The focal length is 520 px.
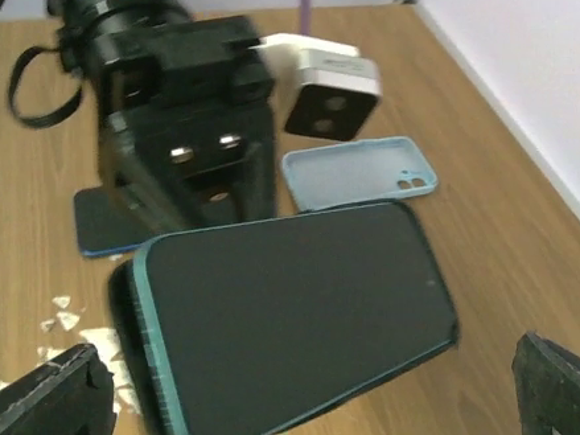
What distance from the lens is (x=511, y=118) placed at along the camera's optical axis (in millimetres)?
629

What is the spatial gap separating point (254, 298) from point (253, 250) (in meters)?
0.017

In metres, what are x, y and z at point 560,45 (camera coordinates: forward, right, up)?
(0.552, 0.302, 0.191)

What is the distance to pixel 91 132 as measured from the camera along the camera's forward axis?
51.0cm

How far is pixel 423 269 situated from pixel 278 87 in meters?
0.110

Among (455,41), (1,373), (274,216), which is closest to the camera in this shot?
(274,216)

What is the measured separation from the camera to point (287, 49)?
23.4 centimetres

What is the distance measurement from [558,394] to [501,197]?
19.68 inches

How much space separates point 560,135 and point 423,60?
20.1cm

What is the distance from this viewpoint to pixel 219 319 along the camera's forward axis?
0.168m

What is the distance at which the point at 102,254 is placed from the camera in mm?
428

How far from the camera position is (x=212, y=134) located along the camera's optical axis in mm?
205

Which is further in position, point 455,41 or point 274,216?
point 455,41

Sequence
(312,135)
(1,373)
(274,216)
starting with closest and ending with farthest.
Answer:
(274,216) → (312,135) → (1,373)

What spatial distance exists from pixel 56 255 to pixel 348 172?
27.6 cm

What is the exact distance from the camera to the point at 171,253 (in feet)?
0.545

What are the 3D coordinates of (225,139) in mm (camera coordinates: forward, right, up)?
(207, -26, 31)

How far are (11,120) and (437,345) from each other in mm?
461

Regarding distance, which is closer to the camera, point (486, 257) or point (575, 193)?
point (486, 257)

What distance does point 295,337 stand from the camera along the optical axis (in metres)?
0.182

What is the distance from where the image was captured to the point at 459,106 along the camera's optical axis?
2.047 ft

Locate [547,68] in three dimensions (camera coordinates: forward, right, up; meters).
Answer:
(0.575, 0.298, 0.172)

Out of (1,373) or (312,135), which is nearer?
(312,135)
